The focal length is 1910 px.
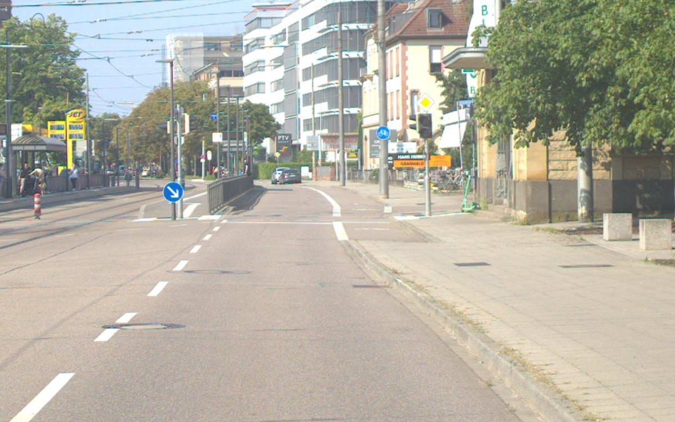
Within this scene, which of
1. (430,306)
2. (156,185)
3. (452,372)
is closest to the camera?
(452,372)

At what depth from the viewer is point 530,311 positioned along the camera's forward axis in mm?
18693

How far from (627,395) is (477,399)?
1267 millimetres

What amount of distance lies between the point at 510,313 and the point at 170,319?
11.1ft

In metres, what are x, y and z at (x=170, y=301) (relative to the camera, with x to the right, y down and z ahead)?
(-1.86, 1.02, 21.40)

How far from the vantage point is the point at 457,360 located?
15281mm

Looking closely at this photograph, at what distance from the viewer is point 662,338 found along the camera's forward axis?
15.3 metres

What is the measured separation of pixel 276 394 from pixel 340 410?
734 mm

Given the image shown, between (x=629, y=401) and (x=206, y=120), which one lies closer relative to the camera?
(x=629, y=401)

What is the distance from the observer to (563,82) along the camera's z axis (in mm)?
41274

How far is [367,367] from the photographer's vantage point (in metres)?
14.7

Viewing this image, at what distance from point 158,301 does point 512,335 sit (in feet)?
20.7

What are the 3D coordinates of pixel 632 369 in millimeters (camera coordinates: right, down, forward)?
(2015, 1076, 13149)

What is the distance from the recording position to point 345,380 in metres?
13.7

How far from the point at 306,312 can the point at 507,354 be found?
18.8ft

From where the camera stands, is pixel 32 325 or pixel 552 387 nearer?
pixel 552 387

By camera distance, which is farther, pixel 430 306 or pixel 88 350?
pixel 430 306

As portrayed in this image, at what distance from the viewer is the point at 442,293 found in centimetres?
2191

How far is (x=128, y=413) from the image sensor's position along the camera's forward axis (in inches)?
461

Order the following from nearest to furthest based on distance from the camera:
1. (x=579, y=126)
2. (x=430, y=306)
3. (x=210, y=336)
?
(x=210, y=336) → (x=430, y=306) → (x=579, y=126)

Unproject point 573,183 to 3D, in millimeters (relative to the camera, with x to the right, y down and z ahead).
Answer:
(5628, -668, 45804)

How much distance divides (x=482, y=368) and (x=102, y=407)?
386cm

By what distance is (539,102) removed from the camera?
128 feet
